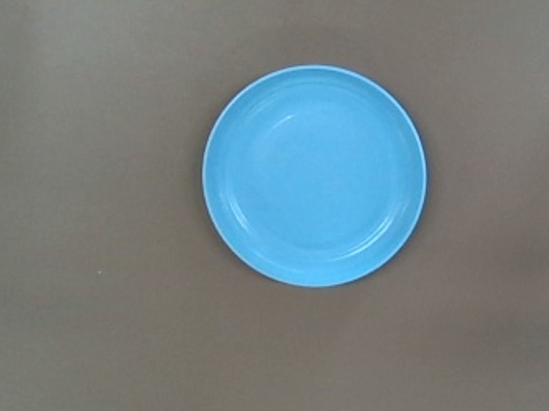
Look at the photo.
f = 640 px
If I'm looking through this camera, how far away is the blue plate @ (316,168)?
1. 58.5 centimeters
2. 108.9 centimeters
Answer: 1
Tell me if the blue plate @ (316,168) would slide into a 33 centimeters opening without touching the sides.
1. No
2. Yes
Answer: 2
